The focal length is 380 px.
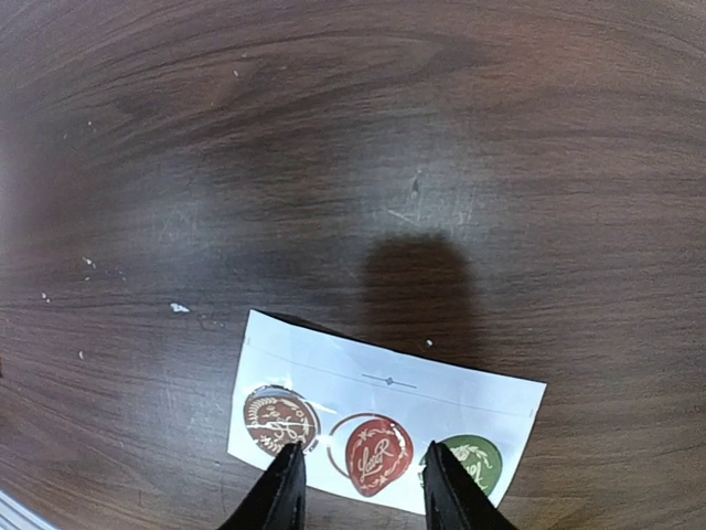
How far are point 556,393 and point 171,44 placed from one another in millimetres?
226

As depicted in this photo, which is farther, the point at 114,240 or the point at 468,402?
the point at 114,240

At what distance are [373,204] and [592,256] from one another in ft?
0.27

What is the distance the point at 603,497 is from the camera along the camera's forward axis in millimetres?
117

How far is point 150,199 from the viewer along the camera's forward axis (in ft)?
0.47

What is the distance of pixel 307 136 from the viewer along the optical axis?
0.13 metres

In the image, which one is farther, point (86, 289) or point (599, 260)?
point (86, 289)

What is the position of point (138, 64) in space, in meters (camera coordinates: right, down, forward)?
(-0.110, -0.099, 0.146)

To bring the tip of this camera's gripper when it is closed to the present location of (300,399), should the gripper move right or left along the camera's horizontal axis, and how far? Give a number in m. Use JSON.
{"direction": "left", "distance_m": 0.024}

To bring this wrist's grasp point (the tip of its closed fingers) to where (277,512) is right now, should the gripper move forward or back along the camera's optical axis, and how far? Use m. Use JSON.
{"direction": "back", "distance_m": 0.029}

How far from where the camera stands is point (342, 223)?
13.2 cm

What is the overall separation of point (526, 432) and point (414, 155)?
11.1 centimetres

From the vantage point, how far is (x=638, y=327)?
4.55 inches

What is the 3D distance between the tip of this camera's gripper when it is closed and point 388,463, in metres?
0.04

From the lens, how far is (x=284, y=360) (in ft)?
0.45

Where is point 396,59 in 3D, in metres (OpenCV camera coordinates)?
(0.015, -0.078, 0.128)

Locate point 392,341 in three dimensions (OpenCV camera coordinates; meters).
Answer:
(0.012, 0.028, 0.130)

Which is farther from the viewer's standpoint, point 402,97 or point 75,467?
point 75,467

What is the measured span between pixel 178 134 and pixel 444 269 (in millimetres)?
123

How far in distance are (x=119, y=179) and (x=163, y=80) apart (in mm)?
51

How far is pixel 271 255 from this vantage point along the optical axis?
0.14m

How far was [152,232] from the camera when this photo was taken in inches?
5.70

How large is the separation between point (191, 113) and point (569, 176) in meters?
0.15

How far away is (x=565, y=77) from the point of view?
118mm

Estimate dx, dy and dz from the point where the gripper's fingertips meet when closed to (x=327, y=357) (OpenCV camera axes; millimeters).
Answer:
(-13, -20, 41)
